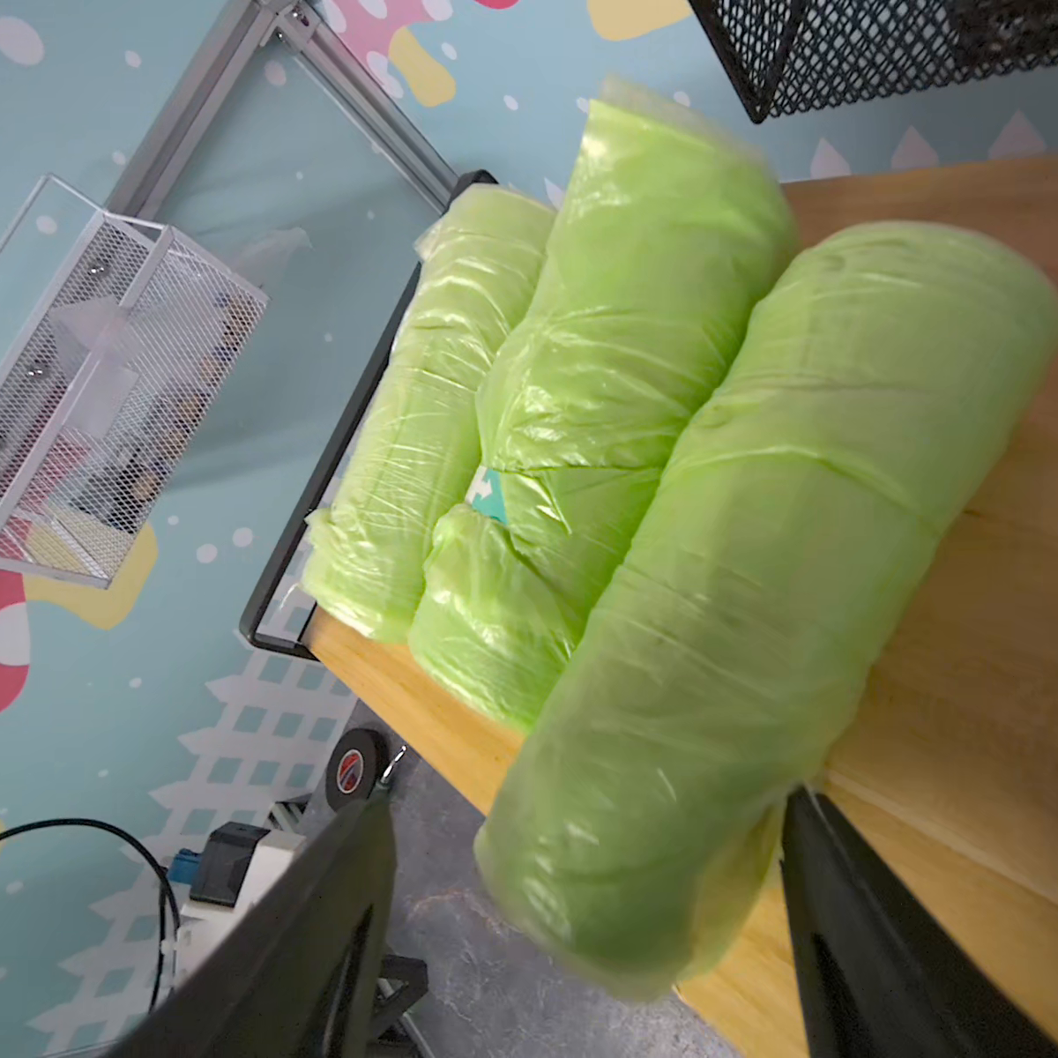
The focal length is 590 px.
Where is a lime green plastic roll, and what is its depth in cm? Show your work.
Location: (847, 438)
Opposite edges: (558, 957), (960, 231)
Apparent size = sqrt((960 - 558)^2 + (957 - 231)^2) = 830 px
True size: about 12.8 cm
Depth = focal length * true size / apparent size = 590 * 12.8 / 830 = 9.1 cm
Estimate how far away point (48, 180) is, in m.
0.454
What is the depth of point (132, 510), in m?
0.453
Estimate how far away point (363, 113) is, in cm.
62.7
